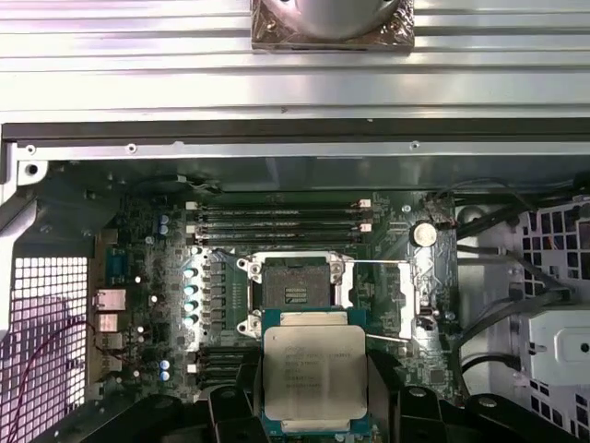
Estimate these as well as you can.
Camera distance of the cpu near [315, 374] (centimeters)?

15 cm

Looking at this photo, what's the depth of pixel [210, 98] (centimeters)?

36 cm

What is the direct line distance between the cpu near [315, 374] and pixel [210, 98] (centimeters)?

29 cm

depth of pixel [569, 381]
Use centimeters.

23 cm

Please compare pixel [56, 162] and pixel [281, 249] and say which is nearer to the camera.

Pixel [56, 162]

